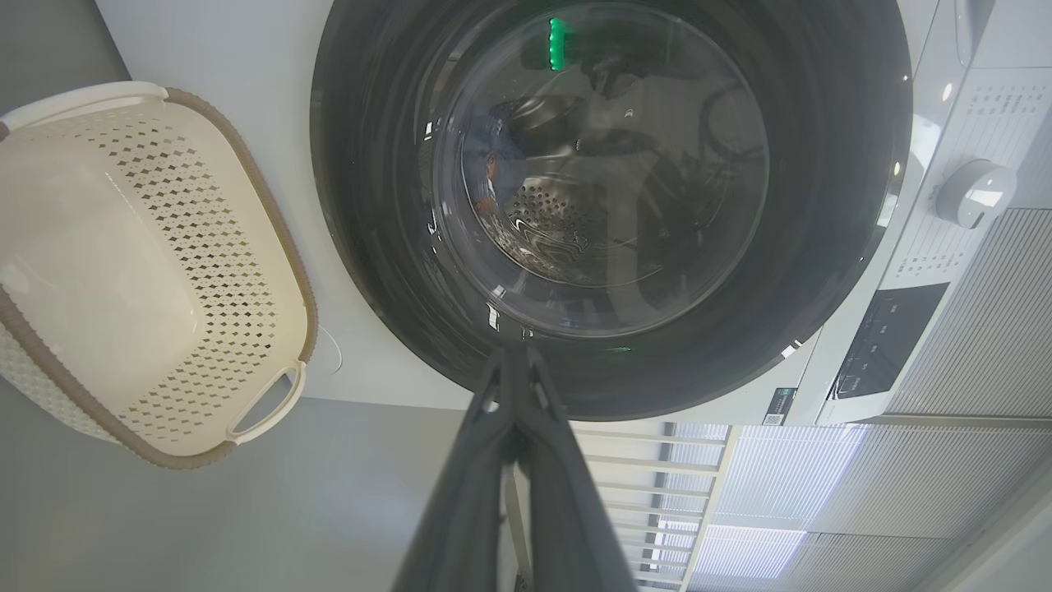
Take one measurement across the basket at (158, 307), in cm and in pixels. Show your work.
True span ≈ 27.8 cm
Edge pixels: (158, 86), (158, 464)
Span in the image = 464 - 86 = 378 px
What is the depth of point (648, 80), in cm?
32.1
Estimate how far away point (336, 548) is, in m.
0.68
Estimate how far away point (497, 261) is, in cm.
41.1
